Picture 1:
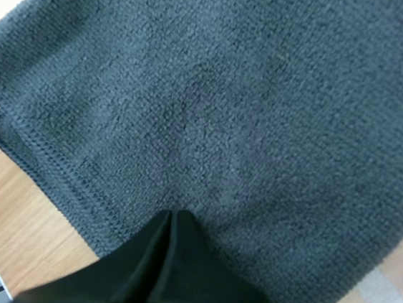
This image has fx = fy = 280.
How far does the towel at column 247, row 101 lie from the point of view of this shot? In camera coordinates, the towel at column 247, row 101 has a depth of 10.7 cm.
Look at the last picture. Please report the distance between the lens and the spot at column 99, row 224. The z-distance from the camera to the spot at column 99, row 224 is 11.9 cm.
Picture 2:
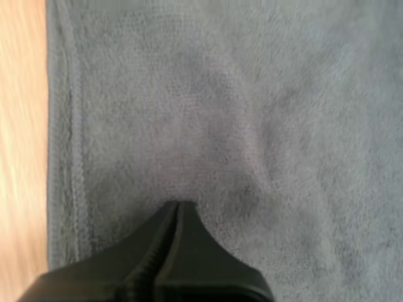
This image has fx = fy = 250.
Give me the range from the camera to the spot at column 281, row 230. The spot at column 281, row 230 sits 14.0 cm from the camera.
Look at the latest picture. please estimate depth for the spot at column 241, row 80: The range from the camera to the spot at column 241, row 80 is 13.8 cm.
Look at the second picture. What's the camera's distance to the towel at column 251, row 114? In camera coordinates, the towel at column 251, row 114 has a depth of 14.0 cm.
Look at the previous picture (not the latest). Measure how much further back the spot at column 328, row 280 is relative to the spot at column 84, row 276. The depth offset of the spot at column 328, row 280 relative to the spot at column 84, row 276 is 3.3 cm.
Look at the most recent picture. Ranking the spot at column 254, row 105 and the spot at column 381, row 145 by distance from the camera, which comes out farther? Comparing the spot at column 254, row 105 with the spot at column 381, row 145, the object at greater depth is the spot at column 381, row 145.
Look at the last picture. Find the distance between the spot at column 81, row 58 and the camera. The spot at column 81, row 58 is at a depth of 11.4 cm.
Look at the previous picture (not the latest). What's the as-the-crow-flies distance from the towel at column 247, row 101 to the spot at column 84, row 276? The distance separating the towel at column 247, row 101 and the spot at column 84, row 276 is roughly 7.8 cm.
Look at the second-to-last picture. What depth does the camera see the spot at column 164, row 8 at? The depth of the spot at column 164, row 8 is 11.4 cm.
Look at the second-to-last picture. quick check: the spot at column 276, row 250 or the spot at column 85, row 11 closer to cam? Looking at the spot at column 276, row 250 and the spot at column 85, row 11, what sits nearer the lens is the spot at column 276, row 250.
